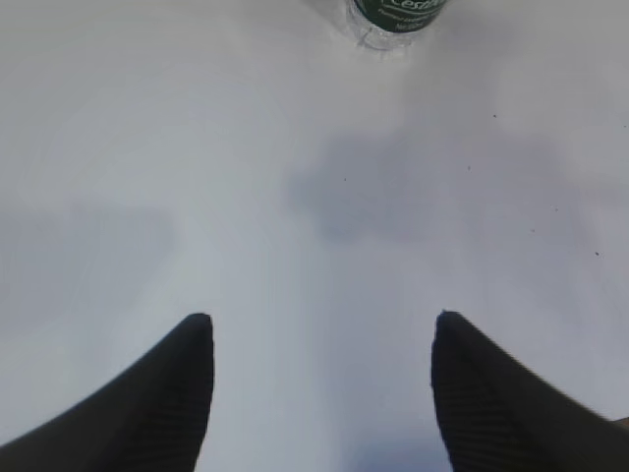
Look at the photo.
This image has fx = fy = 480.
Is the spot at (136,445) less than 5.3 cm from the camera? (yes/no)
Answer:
No.
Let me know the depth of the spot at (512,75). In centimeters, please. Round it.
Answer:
33 cm.
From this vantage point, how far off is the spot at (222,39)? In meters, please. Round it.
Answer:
0.31 m.
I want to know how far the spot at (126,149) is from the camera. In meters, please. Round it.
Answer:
0.29 m.
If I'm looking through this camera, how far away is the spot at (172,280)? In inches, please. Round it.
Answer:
11 in.
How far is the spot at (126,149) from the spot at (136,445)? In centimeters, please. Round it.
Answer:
25 cm.
